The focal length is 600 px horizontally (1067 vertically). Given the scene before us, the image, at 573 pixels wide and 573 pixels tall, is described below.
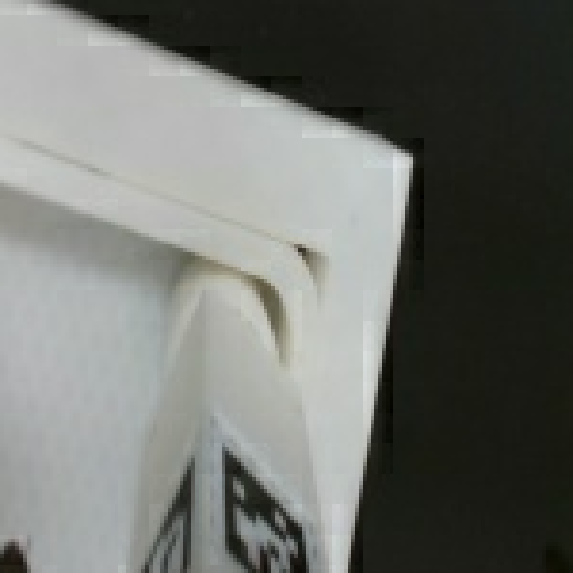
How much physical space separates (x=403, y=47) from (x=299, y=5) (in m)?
0.04

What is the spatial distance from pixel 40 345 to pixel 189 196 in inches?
2.47

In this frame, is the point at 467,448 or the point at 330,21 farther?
the point at 467,448

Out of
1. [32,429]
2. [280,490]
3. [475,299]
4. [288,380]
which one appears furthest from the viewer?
[475,299]

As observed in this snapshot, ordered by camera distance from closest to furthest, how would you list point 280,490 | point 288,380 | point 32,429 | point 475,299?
point 280,490, point 288,380, point 32,429, point 475,299

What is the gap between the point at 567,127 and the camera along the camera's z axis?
21.3 centimetres

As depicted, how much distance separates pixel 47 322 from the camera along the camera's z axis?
0.19 metres

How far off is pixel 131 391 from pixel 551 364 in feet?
0.49

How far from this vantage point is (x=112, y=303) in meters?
0.19

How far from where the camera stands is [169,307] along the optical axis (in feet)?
0.62

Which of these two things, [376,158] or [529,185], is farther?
[529,185]

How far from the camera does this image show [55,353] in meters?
0.19

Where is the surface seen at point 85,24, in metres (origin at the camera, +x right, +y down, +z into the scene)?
(-0.052, -0.038, 0.154)

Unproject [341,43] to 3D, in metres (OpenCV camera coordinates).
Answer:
(0.018, -0.044, 0.195)

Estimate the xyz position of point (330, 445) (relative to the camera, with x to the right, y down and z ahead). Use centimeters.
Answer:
(1.3, 2.7, 18.2)

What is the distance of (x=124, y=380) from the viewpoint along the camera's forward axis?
0.20m

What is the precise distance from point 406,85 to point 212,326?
0.288ft

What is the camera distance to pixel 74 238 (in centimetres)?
18.7

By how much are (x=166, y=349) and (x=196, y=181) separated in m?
0.04

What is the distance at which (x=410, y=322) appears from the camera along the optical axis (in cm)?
21.3

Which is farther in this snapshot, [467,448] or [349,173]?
[467,448]

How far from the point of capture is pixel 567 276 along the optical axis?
0.22 metres

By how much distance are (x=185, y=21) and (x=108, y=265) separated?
0.05 m
